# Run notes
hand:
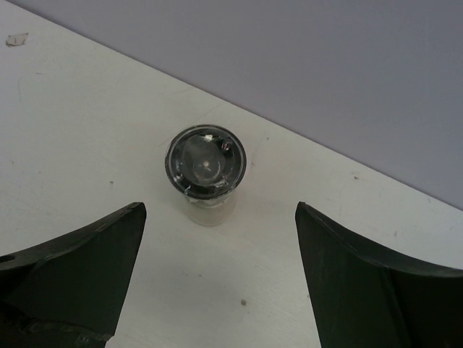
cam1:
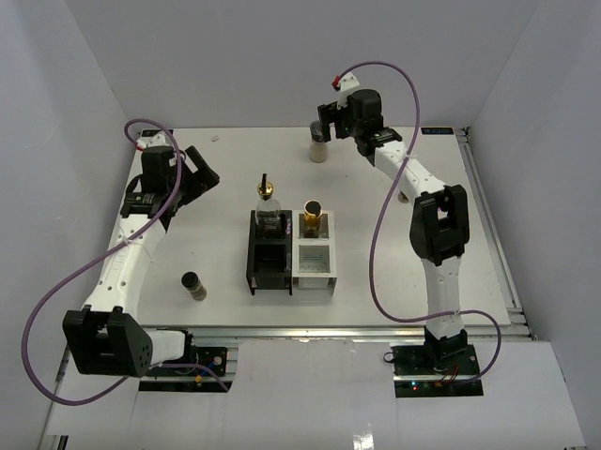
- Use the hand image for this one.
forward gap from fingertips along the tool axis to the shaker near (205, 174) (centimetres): 5.6
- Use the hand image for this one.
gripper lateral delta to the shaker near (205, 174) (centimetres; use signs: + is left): 1.4
